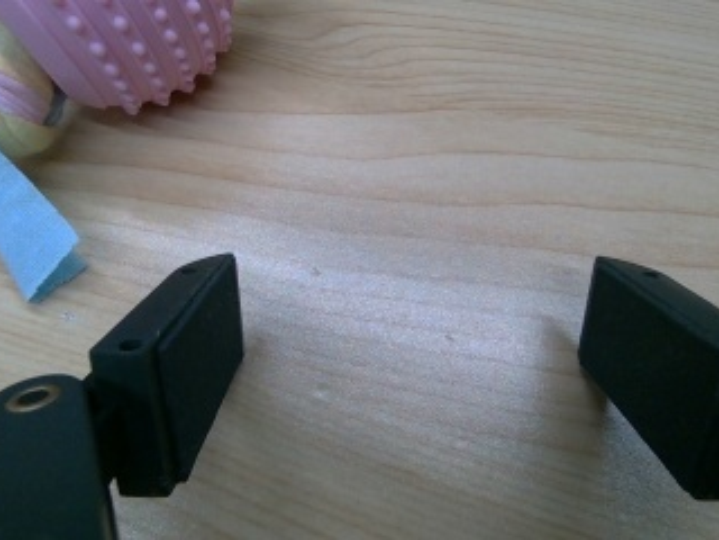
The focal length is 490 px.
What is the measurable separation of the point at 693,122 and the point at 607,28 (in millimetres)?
43

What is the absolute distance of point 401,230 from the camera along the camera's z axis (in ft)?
0.383

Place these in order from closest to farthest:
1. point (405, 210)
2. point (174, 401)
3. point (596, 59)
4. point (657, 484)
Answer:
point (174, 401)
point (657, 484)
point (405, 210)
point (596, 59)

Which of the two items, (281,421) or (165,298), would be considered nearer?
(165,298)

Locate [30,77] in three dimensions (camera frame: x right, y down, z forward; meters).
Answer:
(-0.072, -0.042, 0.108)

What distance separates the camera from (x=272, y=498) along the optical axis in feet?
0.294

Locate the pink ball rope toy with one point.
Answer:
(66,55)

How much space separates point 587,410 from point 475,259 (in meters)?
0.039

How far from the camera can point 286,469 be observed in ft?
0.302

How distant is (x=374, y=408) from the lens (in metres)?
0.097

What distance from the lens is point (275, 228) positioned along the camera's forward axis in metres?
0.118

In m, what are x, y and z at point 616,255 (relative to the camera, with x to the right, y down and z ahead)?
(0.060, -0.003, 0.112)

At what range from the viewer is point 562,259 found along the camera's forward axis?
112 mm

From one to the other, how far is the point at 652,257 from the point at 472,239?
0.042 metres

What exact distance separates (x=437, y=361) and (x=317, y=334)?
2.6 cm

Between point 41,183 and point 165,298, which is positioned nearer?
point 165,298

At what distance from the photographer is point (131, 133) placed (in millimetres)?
134

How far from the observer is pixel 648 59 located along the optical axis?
0.144 m
